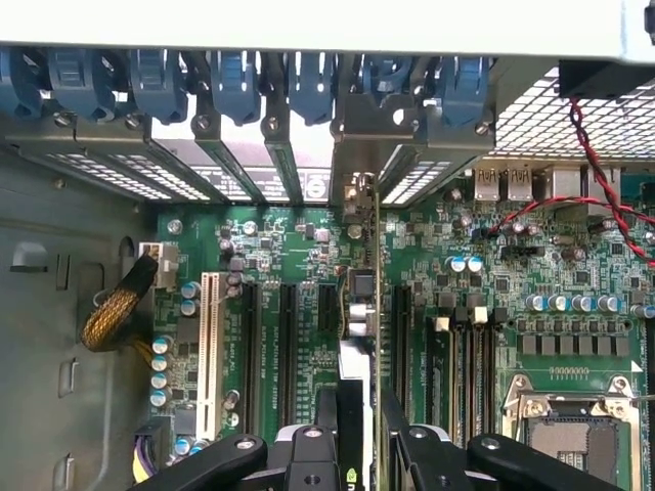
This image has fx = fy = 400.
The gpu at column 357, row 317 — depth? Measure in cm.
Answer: 15.1
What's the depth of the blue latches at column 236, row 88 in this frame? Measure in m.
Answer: 0.103
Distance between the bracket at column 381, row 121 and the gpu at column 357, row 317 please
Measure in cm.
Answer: 7.2
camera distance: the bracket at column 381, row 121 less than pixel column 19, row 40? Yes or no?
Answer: no
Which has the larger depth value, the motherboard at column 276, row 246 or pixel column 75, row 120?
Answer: motherboard at column 276, row 246
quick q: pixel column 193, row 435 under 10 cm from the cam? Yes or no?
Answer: no
